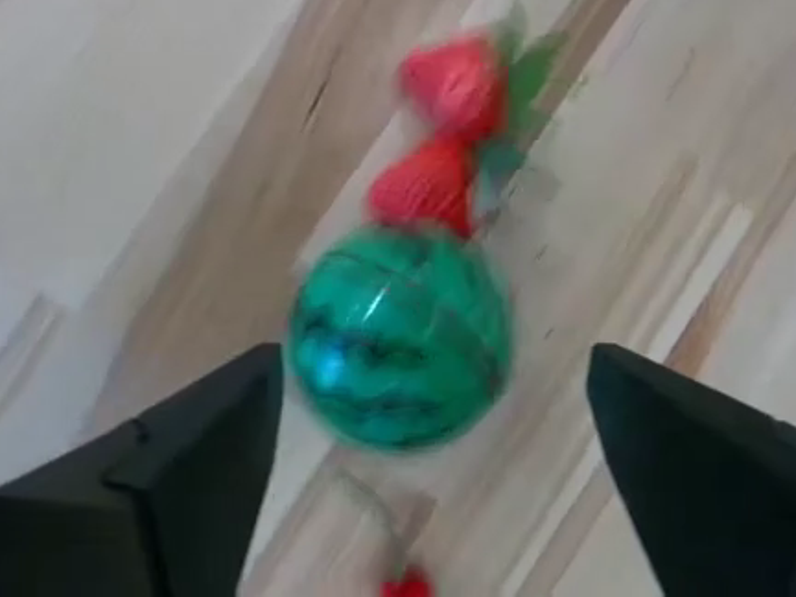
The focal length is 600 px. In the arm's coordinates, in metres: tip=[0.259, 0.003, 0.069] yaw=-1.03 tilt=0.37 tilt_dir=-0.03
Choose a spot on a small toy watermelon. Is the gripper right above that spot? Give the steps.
Small toy watermelon: pixel (400, 336)
Going straight down, the gripper lands at: (414, 348)
Gap right in the picture ≈ -0.003 m
Gap up in the picture ≈ 0.003 m
Picture right, in the arm's axes = (cos(yaw), sin(yaw)) = (cos(-1.03), sin(-1.03)) = (0.515, -0.857)
Picture up, in the arm's axes = (-sin(yaw), cos(yaw)) = (0.857, 0.515)
Move = gap right × picture right + gap up × picture up = -0.003 × (0.515, -0.857) + 0.003 × (0.857, 0.515) = (0.001, 0.004) m
New position = tip + move = (0.259, 0.003) + (0.001, 0.004) = (0.260, 0.007) m
Distance to move = √(0.001² + 0.004²) = 0.004 m
Lined up (within 0.02 m)? 0.004 < 0.02, so yes
